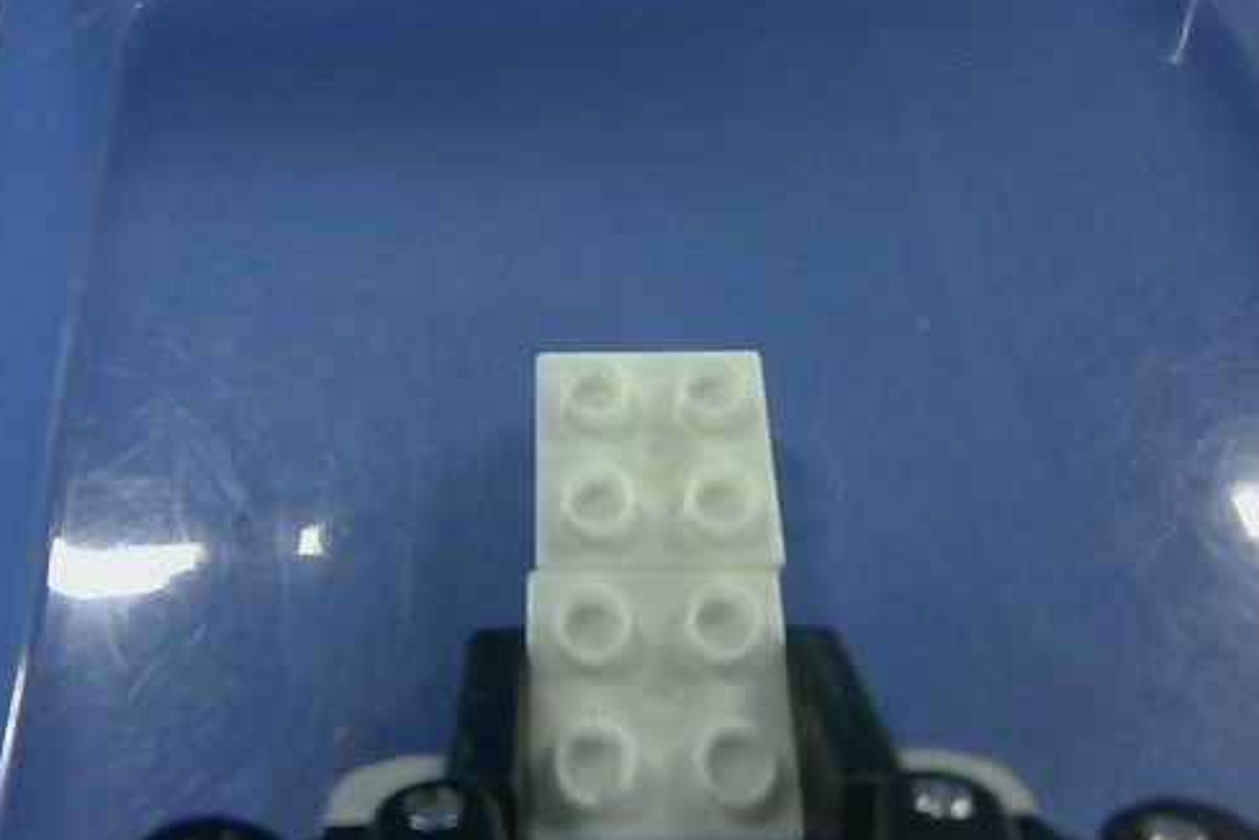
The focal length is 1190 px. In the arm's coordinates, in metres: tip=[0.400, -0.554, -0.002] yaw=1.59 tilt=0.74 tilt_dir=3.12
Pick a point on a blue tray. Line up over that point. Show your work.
Blue tray: pixel (951, 88)
Going straight down, the gripper lands at: (655, 713)
Gap right in the image ≈ 0.063 m
Gap up in the image ≈ 0.116 m
Image right, in the arm's axes = (cos(yaw), sin(yaw)) = (cos(1.59), sin(1.59)) = (-0.019, 1.000)
Image up, in the arm's axes = (-sin(yaw), cos(yaw)) = (-1.000, -0.019)
Move = gap right × image right + gap up × image up = 0.063 × (-0.019, 1.000) + 0.116 × (-1.000, -0.019) = (-0.117, 0.061) m
New position = tip + move = (0.400, -0.554) + (-0.117, 0.061) = (0.283, -0.493) m
Distance to move = √((-0.117)² + 0.061²) = 0.132 m
Lined up before moving (within 0.02 m)? 0.132 ≥ 0.02, so no
